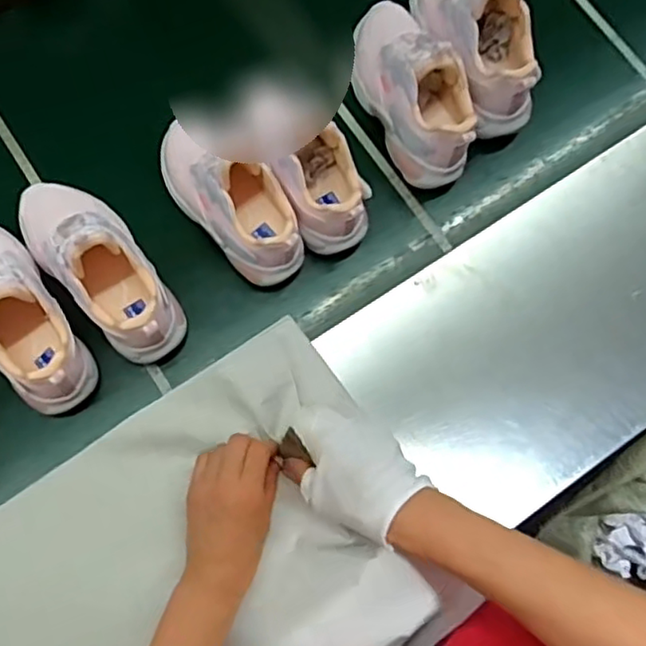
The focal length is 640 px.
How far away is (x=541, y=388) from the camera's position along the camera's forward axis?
616 millimetres

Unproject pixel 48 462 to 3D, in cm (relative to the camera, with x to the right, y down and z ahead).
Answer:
(-26.3, 13.4, 58.5)

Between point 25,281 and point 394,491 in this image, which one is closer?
point 394,491

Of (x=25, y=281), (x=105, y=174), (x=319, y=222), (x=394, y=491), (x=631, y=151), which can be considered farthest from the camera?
(x=105, y=174)

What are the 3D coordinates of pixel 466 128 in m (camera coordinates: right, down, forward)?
(0.131, -0.179, 0.612)

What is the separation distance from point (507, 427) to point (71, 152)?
0.638m

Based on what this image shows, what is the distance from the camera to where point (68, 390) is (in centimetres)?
53.6

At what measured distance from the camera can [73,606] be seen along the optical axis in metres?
0.496

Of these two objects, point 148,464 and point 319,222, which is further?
point 319,222

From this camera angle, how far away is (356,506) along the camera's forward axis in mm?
464

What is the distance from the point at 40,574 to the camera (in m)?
0.495

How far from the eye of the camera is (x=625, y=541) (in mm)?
706

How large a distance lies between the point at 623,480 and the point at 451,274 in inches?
9.85

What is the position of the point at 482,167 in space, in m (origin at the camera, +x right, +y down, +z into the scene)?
(0.169, -0.166, 0.709)

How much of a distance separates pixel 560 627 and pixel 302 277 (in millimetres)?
379

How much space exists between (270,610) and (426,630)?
0.404 feet

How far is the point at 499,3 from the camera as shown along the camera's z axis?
2.140ft

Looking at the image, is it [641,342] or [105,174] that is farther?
[105,174]

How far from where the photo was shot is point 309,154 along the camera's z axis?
0.617 m

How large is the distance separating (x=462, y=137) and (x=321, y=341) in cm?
23.0

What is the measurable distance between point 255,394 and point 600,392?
0.325m

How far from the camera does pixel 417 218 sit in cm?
67.4

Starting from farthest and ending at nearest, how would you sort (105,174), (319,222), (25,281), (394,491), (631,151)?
(105,174), (631,151), (319,222), (25,281), (394,491)
